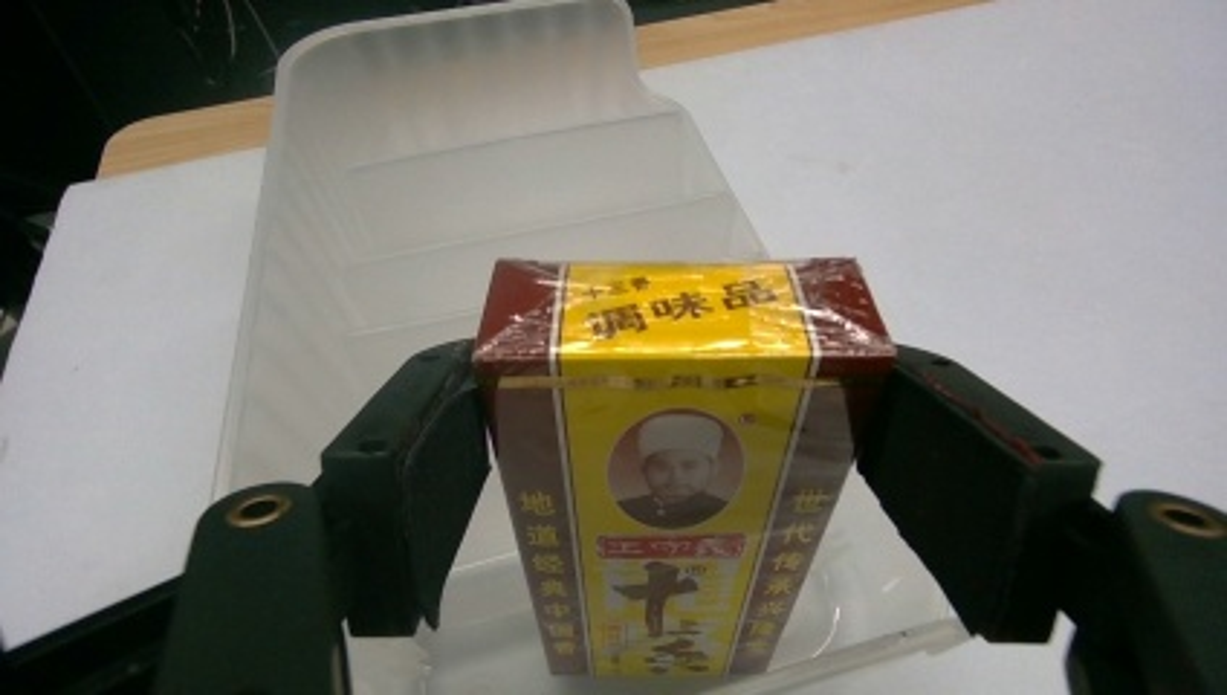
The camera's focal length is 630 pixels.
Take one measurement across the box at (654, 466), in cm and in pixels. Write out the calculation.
True size ≈ 5.3 cm
Endpoints: (500, 468), (850, 465)
Size in the image = √((850 − 500)² + (468 − 465)²) = 350 px
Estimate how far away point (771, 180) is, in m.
0.305
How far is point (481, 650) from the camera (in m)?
0.180
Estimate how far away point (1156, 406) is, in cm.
22.5
